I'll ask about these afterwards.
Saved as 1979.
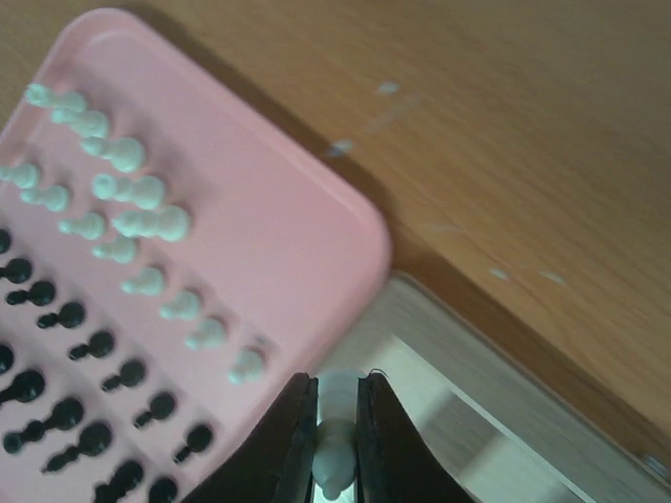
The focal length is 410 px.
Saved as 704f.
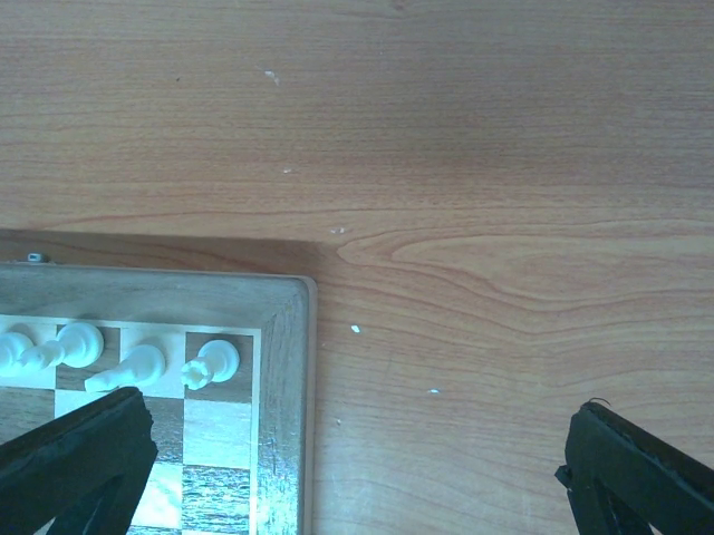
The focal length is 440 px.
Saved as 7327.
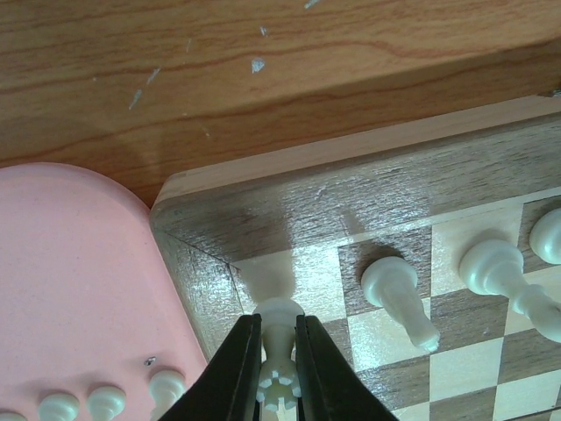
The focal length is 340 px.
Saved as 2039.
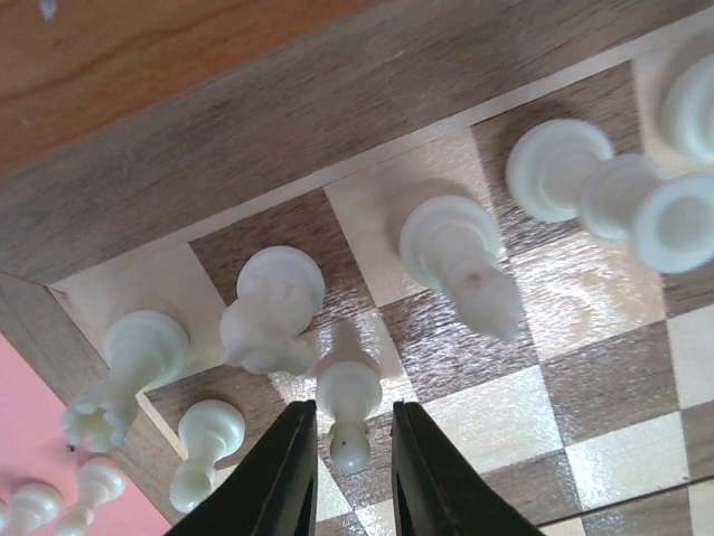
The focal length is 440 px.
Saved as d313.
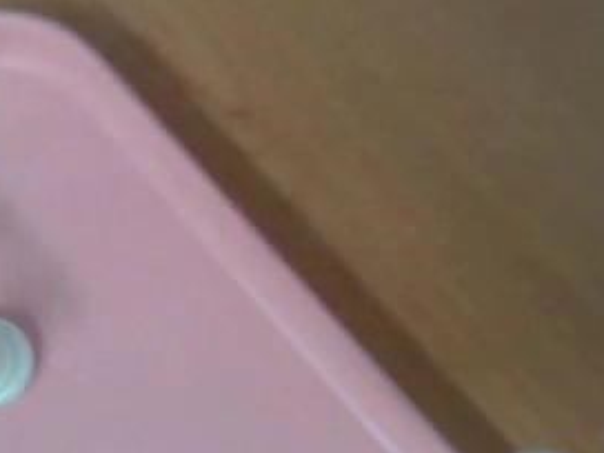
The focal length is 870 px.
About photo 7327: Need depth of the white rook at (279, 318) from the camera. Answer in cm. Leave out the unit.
9.6
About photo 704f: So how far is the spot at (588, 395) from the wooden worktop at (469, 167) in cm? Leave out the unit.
12.0
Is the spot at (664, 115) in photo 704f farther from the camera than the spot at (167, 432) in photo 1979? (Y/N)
N
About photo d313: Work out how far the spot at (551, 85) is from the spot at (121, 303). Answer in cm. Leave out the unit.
10.6
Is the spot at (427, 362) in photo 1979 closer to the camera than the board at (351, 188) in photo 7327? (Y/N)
N
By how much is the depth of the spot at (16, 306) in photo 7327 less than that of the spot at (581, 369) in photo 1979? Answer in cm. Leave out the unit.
6.6
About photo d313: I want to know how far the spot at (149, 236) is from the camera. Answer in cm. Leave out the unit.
19.3
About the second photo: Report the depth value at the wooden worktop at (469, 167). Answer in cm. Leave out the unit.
20.4
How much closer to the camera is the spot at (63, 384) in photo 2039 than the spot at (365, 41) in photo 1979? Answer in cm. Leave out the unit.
10.1
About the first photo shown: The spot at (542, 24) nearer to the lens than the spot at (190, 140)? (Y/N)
Y
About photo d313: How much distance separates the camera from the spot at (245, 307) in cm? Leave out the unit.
19.0
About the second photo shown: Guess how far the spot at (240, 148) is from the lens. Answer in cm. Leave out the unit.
21.2
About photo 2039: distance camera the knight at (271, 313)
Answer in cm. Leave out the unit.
7.3
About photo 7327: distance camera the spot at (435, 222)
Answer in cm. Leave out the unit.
10.7
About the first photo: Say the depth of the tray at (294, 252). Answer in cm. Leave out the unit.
21.5
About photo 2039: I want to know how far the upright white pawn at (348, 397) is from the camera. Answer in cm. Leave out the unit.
9.7
